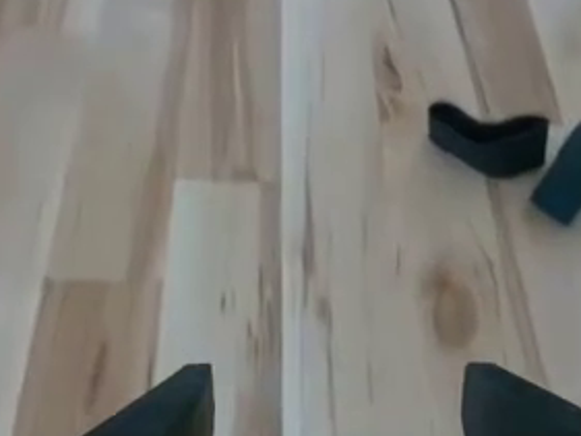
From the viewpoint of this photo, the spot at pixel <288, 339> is 0.239 meters away.
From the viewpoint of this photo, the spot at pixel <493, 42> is 0.346 meters away.
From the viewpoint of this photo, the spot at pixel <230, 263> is 0.256 meters away.
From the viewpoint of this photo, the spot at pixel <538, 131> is 0.283 meters away.
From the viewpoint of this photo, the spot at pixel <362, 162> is 0.292 meters away.
